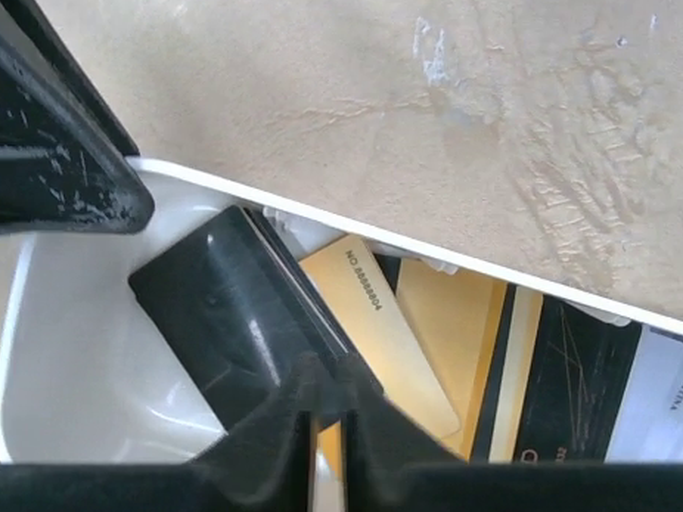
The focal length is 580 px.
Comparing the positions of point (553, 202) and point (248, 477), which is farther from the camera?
point (553, 202)

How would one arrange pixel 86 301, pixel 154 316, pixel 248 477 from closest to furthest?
1. pixel 248 477
2. pixel 86 301
3. pixel 154 316

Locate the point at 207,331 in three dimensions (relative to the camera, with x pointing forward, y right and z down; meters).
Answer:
(0.220, -0.051, 0.029)

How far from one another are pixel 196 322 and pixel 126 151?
80 millimetres

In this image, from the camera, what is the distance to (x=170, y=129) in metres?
0.226

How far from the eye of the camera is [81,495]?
0.106ft

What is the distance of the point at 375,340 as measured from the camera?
0.733ft

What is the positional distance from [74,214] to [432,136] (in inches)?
5.39

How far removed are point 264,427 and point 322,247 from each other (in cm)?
13.6

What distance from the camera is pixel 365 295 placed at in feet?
0.729

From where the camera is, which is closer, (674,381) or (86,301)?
(86,301)

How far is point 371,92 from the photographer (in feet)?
0.742

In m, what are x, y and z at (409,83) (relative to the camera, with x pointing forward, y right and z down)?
(0.226, 0.026, -0.065)

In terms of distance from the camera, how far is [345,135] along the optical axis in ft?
0.746

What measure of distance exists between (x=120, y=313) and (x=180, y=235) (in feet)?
0.125

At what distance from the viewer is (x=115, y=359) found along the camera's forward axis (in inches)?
8.83

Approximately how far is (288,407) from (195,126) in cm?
15.3

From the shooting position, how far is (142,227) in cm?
15.7

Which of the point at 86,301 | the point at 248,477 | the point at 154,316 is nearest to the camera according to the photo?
the point at 248,477

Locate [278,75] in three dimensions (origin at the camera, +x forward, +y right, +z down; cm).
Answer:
(22.5, -2.4, -6.8)

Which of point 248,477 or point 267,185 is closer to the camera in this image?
point 248,477

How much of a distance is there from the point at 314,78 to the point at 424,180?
0.057 meters

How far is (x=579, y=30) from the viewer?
0.740 feet
